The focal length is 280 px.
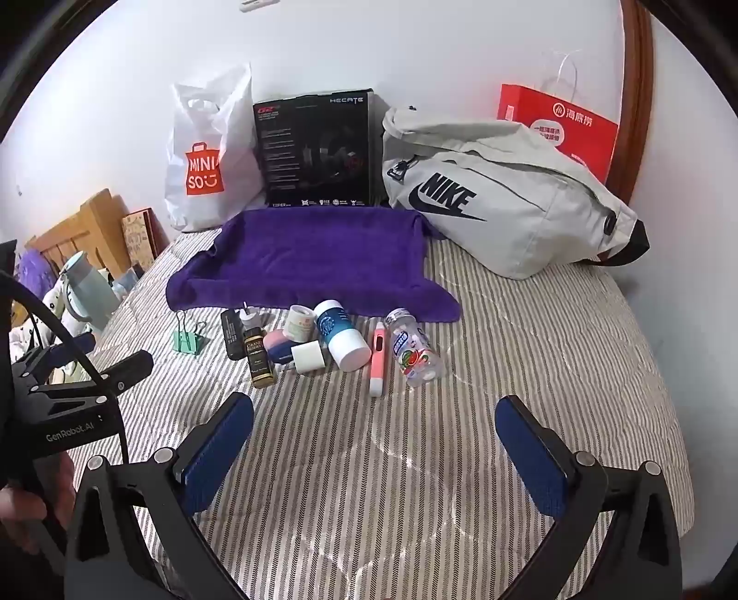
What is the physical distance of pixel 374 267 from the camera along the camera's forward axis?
391 millimetres

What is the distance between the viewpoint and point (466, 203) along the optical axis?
36.1 cm

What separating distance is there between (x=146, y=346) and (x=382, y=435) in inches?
13.47

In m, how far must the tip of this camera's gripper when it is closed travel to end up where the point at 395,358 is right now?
0.159

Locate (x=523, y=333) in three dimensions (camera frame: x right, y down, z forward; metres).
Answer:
(0.181, 0.024, 0.311)

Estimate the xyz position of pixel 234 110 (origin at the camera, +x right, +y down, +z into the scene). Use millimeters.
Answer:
(-249, -360, 359)

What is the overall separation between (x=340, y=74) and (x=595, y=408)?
0.663m

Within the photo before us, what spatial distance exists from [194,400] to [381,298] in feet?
0.783

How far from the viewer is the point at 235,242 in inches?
17.23

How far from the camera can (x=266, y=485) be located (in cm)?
19.9

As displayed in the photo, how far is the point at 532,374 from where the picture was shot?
0.888 ft

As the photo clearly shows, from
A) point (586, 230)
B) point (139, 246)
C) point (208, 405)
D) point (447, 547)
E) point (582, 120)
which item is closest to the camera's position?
point (447, 547)

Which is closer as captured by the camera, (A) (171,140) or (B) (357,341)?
(B) (357,341)

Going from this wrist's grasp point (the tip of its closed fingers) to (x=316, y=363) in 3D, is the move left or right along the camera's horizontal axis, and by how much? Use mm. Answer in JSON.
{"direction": "left", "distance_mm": 57}

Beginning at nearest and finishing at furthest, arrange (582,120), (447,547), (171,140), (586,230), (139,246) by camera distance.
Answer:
1. (447,547)
2. (586,230)
3. (582,120)
4. (171,140)
5. (139,246)

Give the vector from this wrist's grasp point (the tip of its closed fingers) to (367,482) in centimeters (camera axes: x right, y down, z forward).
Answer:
(-0.7, 10.2, 7.6)

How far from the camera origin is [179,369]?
28.3 centimetres

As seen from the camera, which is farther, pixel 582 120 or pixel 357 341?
pixel 582 120

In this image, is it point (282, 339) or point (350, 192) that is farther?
point (350, 192)

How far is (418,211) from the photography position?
0.435 metres

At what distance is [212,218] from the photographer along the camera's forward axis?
47.8 centimetres

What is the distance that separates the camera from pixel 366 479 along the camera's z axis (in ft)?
0.679

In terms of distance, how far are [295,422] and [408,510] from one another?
0.421ft

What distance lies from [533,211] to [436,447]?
0.291m

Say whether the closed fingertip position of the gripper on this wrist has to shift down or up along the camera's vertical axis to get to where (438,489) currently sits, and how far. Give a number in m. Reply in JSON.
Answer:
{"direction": "down", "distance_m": 0.109}

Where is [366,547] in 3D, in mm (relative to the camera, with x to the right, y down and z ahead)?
(-7, 181, 166)

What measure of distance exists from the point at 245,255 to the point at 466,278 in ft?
1.139
